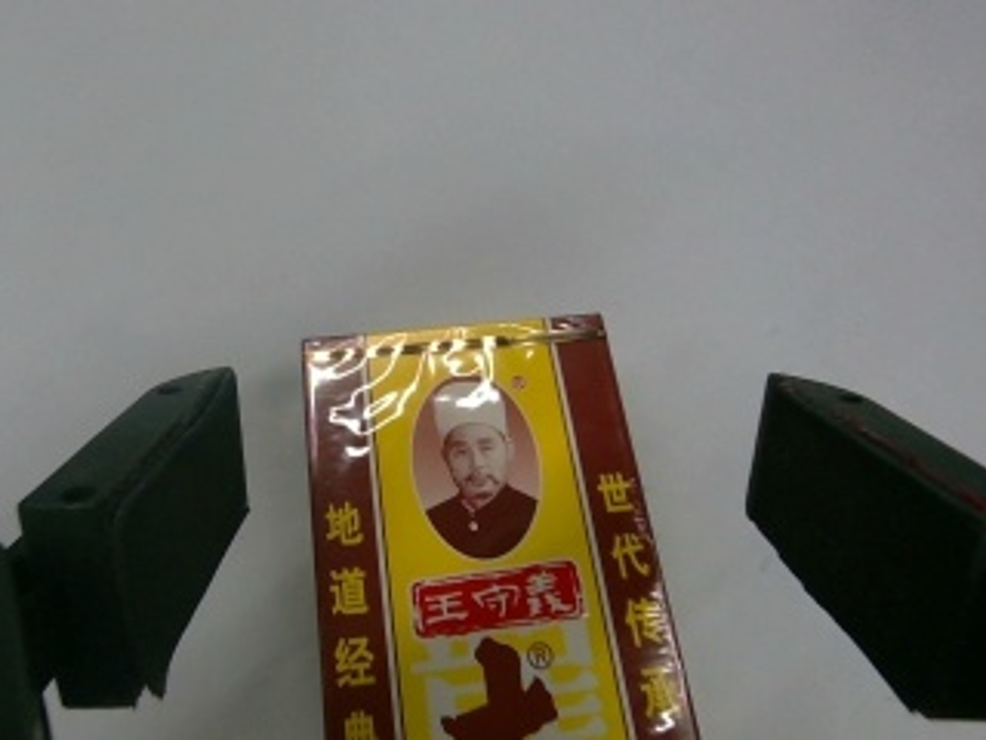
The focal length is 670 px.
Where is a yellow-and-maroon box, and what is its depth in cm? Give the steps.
Pixel: (497, 633)
Edges: (314, 555), (649, 525)
Apparent span = √((649 − 314)² + (555 − 525)²) = 336 px
True span ≈ 5.7 cm
Distance = focal length × true span ÷ apparent span = 670 × 5.7 ÷ 336 = 11.4 cm
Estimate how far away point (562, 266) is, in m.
0.162
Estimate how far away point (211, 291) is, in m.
0.153
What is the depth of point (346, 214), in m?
0.163
